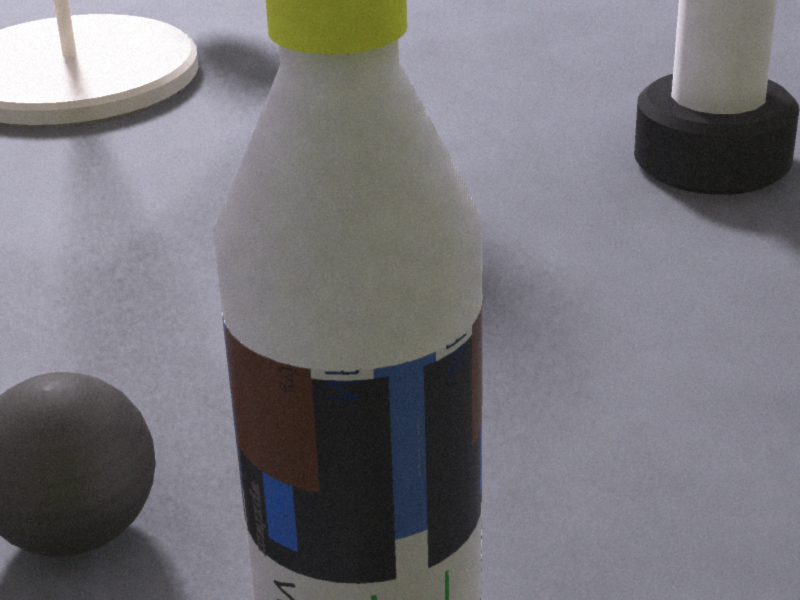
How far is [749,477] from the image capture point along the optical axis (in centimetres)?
45.8

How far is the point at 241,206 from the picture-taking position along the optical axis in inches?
12.05

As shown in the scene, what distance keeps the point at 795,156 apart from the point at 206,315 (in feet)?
0.987

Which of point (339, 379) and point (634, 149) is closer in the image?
point (339, 379)

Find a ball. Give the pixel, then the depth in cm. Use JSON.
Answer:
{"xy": [71, 463], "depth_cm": 40.2}

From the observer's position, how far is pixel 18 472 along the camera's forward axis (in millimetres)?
401

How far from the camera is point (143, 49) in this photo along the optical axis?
30.61 inches

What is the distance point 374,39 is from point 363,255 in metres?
0.045

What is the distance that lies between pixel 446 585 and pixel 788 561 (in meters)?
0.130

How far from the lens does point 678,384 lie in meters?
0.506

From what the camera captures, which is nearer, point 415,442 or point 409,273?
point 409,273

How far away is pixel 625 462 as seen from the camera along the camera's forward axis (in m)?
0.467

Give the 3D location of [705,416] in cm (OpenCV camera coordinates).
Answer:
(10.8, 4.1, 48.8)

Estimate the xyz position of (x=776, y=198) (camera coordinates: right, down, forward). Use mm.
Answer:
(172, -46, 630)

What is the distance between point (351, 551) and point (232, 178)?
35.9 centimetres

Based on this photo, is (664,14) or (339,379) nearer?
(339,379)

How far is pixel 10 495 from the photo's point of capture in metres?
0.403

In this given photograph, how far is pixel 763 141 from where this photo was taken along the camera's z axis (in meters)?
0.620
